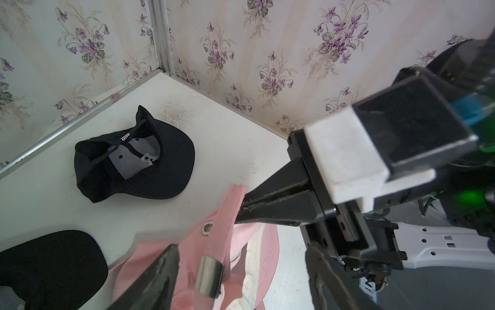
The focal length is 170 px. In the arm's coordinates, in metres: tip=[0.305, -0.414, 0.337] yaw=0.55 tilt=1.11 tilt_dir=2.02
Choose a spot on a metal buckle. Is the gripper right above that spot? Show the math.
Metal buckle: at (210, 272)
Going straight down, the gripper lands at: (233, 260)
Gap right in the picture ≈ -0.016 m
Gap up in the picture ≈ -0.008 m
Picture right, in the arm's axes = (cos(yaw), sin(yaw)) = (cos(0.55), sin(0.55)) = (0.853, 0.523)
Picture up, in the arm's axes = (-sin(yaw), cos(yaw)) = (-0.523, 0.853)
Move = gap right * picture right + gap up * picture up = -0.016 * (0.853, 0.523) + (-0.008) * (-0.523, 0.853) = (-0.009, -0.015) m
Goal = tip + move = (0.305, -0.414) + (-0.009, -0.015) = (0.296, -0.429) m
Length of the move = sqrt((-0.009)^2 + (-0.015)^2) = 0.017 m
Lined up (within 0.02 m)? 0.017 < 0.02, so yes
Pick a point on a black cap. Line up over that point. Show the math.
Black cap: at (138, 160)
Going straight down, the gripper lands at: (233, 260)
Gap right in the picture ≈ -0.206 m
Gap up in the picture ≈ 0.223 m
Picture right, in the arm's axes = (cos(yaw), sin(yaw)) = (cos(0.55), sin(0.55)) = (0.853, 0.523)
Picture up, in the arm's axes = (-sin(yaw), cos(yaw)) = (-0.523, 0.853)
Move = gap right * picture right + gap up * picture up = -0.206 * (0.853, 0.523) + 0.223 * (-0.523, 0.853) = (-0.292, 0.082) m
Goal = tip + move = (0.305, -0.414) + (-0.292, 0.082) = (0.013, -0.332) m
Length of the move = sqrt((-0.292)^2 + 0.082^2) = 0.303 m
Lined up before moving (within 0.02 m)? 0.303 >= 0.02, so no
